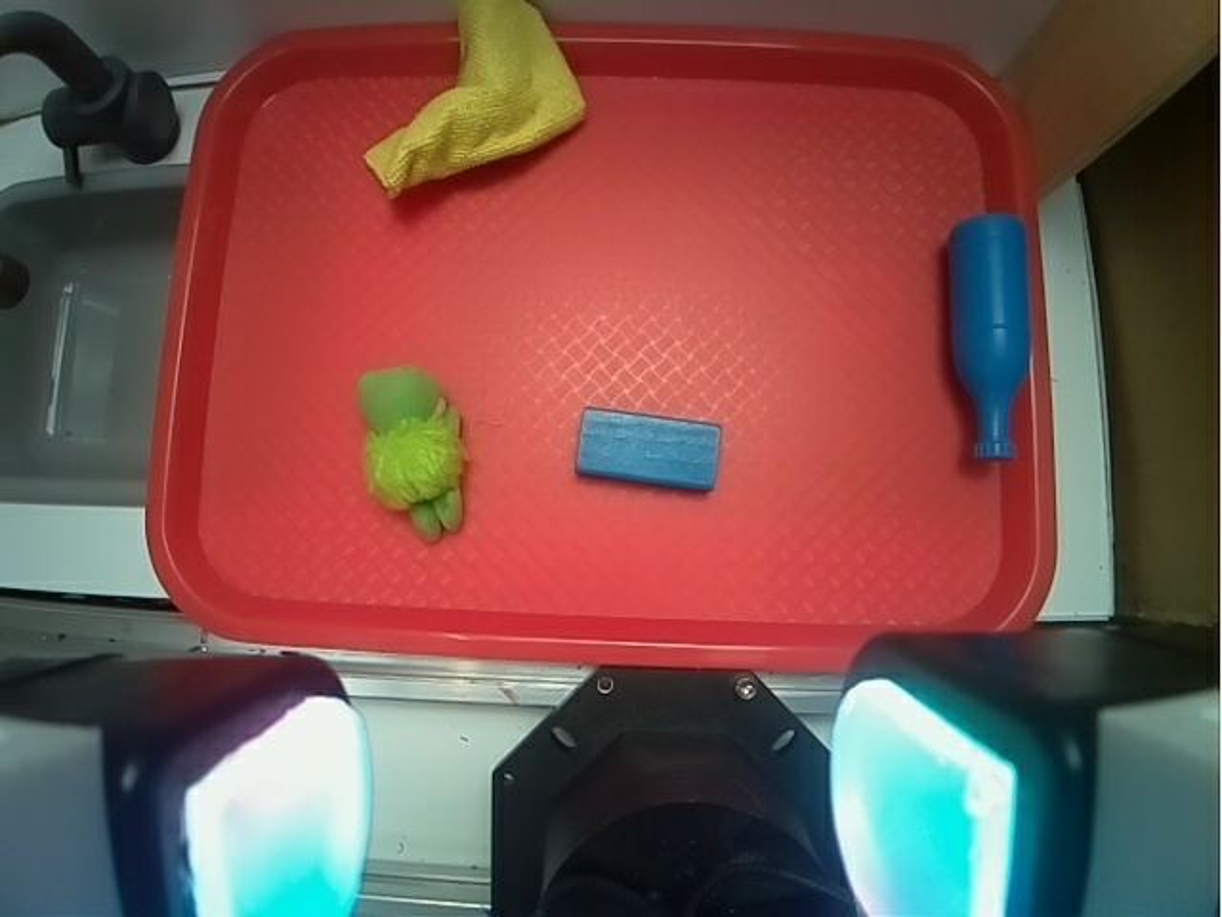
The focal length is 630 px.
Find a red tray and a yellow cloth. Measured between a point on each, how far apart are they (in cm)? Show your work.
Red tray: at (802, 213), depth ~ 31.3 cm
Yellow cloth: at (480, 100), depth ~ 29.6 cm
Gap in the image plane ~ 16.8 cm
Depth gap = 31.3 - 29.6 = 1.7 cm
Total distance = sqrt(gap in the image plane**2 + depth gap**2) = sqrt(16.8**2 + 1.7**2) = 16.9 cm
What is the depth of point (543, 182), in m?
0.316
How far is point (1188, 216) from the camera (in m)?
0.248
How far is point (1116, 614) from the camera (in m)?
0.298
